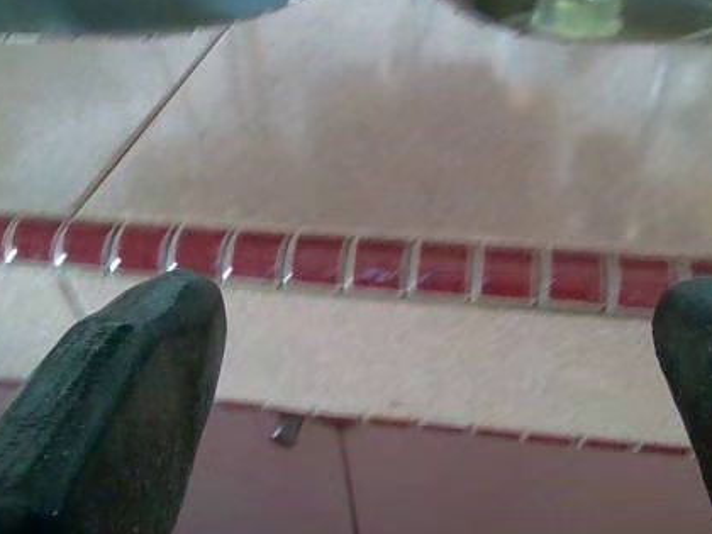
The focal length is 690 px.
**Question:** Range to the spot at [521, 350], in m? Return JSON.
**Answer:** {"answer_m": 0.200}

**Question:** What depth does the camera see the spot at [333, 270] at, in m? Return JSON.
**Answer:** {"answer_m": 0.203}

**Question:** depth from camera for the spot at [299, 80]
Give it in m. Return JSON.
**Answer:** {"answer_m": 0.292}

**Question:** What is the depth value of the spot at [234, 68], in m? Return JSON.
**Answer:** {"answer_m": 0.306}

